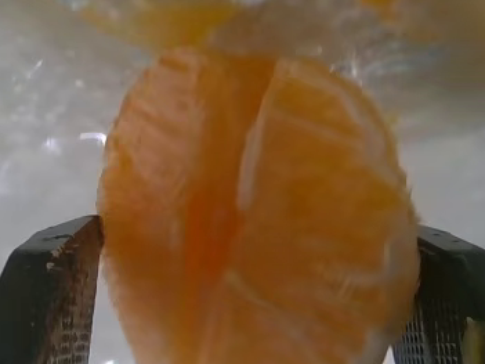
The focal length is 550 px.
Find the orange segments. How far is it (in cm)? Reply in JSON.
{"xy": [261, 244], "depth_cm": 7.8}
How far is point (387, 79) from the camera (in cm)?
9.2
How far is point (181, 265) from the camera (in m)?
0.085
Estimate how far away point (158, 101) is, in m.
0.086
